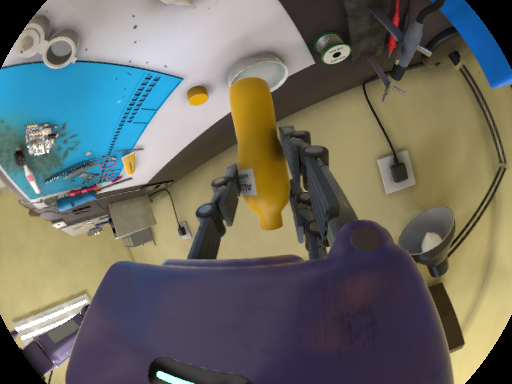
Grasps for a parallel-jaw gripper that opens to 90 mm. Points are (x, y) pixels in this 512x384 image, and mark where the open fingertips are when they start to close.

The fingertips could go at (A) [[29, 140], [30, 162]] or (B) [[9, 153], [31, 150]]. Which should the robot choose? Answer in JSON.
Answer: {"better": "B", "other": "slips"}

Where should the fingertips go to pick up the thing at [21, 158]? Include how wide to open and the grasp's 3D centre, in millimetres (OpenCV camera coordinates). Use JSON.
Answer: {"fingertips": [[9, 154], [32, 152]], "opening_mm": 41, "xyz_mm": [-296, -49, 54]}

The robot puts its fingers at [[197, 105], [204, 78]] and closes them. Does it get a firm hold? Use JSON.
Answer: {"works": true}

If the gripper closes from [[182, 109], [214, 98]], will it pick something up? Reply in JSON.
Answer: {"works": false, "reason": "misses"}

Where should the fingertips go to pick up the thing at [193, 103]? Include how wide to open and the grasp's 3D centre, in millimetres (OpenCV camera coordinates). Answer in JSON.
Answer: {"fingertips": [[179, 99], [214, 87]], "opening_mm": 49, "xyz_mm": [-78, -130, 191]}

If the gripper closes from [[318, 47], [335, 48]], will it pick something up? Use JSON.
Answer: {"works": false, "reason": "too_narrow"}

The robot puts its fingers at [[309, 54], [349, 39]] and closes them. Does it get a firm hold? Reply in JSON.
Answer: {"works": true}

